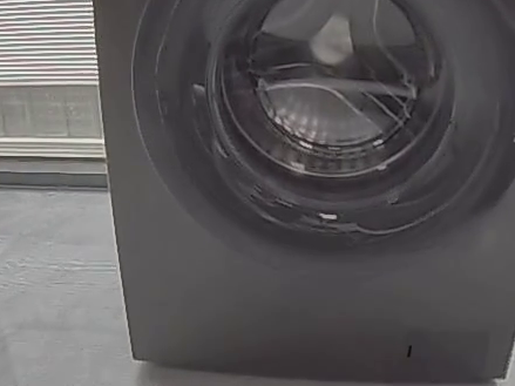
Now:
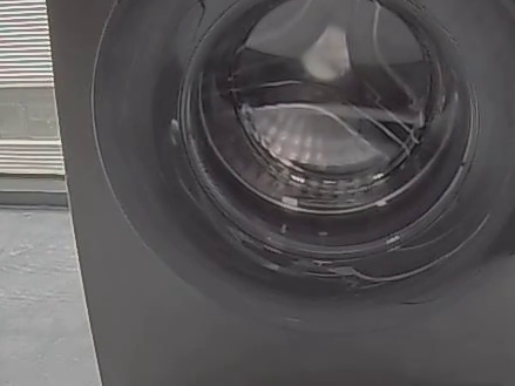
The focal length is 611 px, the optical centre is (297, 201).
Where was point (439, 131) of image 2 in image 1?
[428, 104]
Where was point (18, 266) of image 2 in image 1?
[42, 240]
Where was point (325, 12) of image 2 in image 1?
[331, 0]
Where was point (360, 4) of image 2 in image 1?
out of view
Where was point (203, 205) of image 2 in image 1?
[224, 167]
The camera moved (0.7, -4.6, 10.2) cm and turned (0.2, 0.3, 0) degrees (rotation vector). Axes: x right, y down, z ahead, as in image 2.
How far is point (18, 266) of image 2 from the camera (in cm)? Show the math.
In image 1: (42, 240)
Lens distortion: too large to triangulate
Depth ≈ 121.8 cm
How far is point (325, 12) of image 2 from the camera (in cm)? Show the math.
In image 1: (331, 0)
Lens distortion: too large to triangulate
Depth ≈ 58.4 cm
